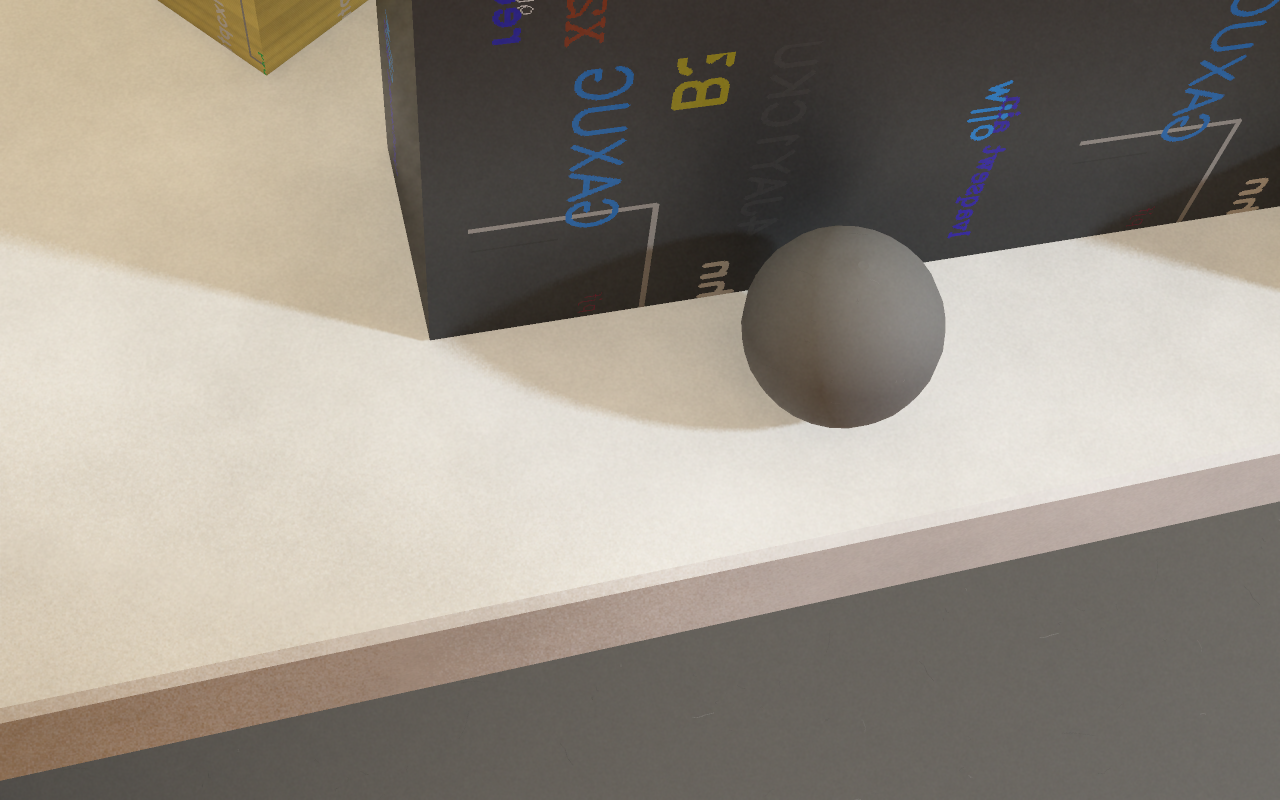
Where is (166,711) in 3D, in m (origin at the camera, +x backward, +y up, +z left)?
(-0.283, -0.057, 0.087)

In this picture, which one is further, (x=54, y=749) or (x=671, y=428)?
(x=671, y=428)

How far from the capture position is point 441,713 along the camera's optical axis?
3.738 ft

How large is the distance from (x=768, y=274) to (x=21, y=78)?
178 millimetres

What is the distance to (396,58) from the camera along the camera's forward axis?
282 mm

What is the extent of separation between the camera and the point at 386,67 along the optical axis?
30.8 cm

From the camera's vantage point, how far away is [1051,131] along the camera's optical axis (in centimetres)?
30.9

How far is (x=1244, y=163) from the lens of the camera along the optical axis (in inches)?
13.26

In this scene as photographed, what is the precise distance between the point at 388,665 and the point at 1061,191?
171mm

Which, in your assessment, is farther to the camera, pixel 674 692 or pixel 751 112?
pixel 674 692

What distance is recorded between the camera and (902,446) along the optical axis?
31.3 cm

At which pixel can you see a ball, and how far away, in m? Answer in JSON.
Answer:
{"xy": [843, 326], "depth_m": 0.283}

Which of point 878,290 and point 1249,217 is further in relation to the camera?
point 1249,217

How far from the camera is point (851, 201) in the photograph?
1.024ft

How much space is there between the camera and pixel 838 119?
0.289 meters

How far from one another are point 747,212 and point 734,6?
0.057m

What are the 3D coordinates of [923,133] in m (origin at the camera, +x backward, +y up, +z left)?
(-0.299, 0.052, -0.055)

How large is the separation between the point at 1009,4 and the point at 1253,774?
3.418ft
